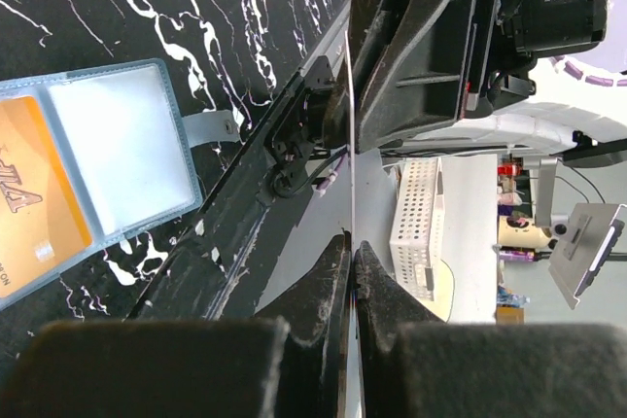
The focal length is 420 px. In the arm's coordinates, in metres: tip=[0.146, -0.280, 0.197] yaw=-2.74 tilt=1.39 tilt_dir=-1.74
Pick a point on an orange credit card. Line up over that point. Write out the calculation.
Orange credit card: at (17, 211)
Spot straight below the gripper: (21, 235)
Offset right in the image ~ -0.003 m
Offset up in the image ~ 0.011 m
Image right, in the arm's axes = (cos(yaw), sin(yaw)) = (cos(-2.74), sin(-2.74)) = (-0.920, -0.391)
Image up, in the arm's axes = (-sin(yaw), cos(yaw)) = (0.391, -0.920)
Move = offset right * image right + offset up * image up = -0.003 * (-0.920, -0.391) + 0.011 * (0.391, -0.920) = (0.007, -0.009) m
Target = tip + move = (0.146, -0.280) + (0.007, -0.009) = (0.153, -0.289) m
Length of the move = sqrt(0.007**2 + (-0.009)**2) = 0.011 m
Lined up to begin with (within 0.02 m)? 0.011 < 0.02, so yes
